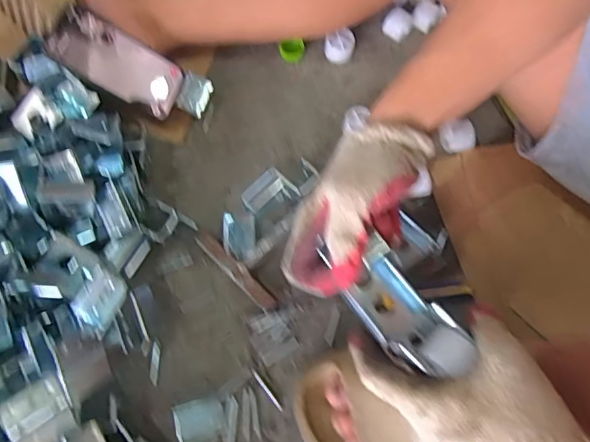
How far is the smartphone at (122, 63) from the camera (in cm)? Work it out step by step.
Edge pixels: (55, 26), (177, 101)
Physical size across the line of sight ≈ 15.7 cm
Size in pixels = √((177 − 55)² + (101 − 26)²) = 143 px
Focal length ≈ 490 px
Distance = focal length × physical size / size in pixels = 490 × 15.7 / 143 = 53.8 cm
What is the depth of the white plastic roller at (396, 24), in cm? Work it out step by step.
Edge pixels: (408, 10), (388, 37)
Physical size across the line of sight ≈ 4.3 cm
Size in pixels = √((408 − 388)² + (37 − 10)²) = 34 px
Distance = focal length × physical size / size in pixels = 490 × 4.3 / 34 = 62.0 cm
